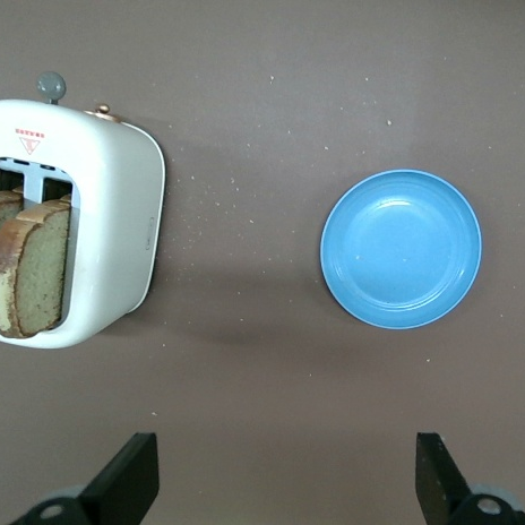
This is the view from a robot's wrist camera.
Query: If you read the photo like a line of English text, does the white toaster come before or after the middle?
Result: before
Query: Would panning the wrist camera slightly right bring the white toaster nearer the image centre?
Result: no
